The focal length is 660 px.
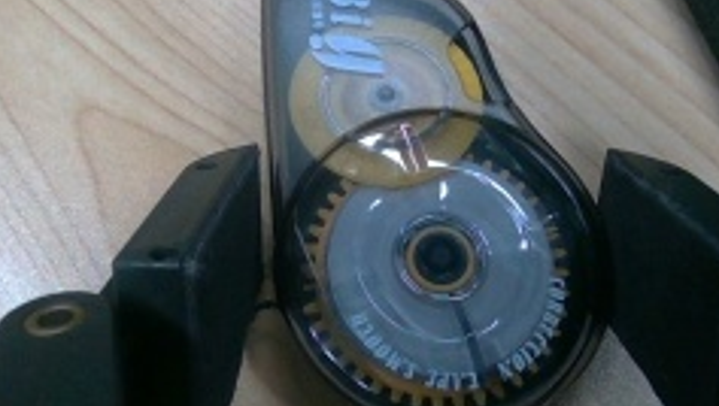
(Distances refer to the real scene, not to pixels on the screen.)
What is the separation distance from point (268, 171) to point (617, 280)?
5.2 centimetres

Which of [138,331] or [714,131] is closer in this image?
[138,331]

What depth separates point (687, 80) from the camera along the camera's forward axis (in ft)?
0.40

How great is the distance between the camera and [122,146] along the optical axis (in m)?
0.12

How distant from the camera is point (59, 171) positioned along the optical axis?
113 millimetres

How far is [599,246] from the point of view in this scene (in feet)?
0.28

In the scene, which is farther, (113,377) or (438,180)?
(438,180)

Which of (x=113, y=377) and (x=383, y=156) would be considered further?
(x=383, y=156)

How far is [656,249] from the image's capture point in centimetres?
7.8

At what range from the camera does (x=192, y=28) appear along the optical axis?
0.12 m

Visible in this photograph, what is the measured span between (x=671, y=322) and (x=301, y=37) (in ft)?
0.20

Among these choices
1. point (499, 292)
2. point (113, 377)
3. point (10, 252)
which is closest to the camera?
point (113, 377)

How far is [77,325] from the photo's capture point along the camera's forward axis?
0.07 metres

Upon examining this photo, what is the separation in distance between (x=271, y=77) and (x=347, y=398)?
0.05 m

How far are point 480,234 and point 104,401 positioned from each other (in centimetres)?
4.6

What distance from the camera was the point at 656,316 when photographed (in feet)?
0.26

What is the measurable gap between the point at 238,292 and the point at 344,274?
13 mm

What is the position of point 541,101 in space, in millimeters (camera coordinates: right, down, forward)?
(33, -19, 119)

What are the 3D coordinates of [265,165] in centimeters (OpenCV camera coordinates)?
(-1.4, -0.6, 10.1)

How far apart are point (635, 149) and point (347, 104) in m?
0.06

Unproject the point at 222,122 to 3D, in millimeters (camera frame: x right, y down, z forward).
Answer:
(-24, -14, 116)

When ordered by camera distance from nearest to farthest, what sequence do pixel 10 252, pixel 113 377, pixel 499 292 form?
1. pixel 113 377
2. pixel 499 292
3. pixel 10 252

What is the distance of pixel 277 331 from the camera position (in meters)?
0.10
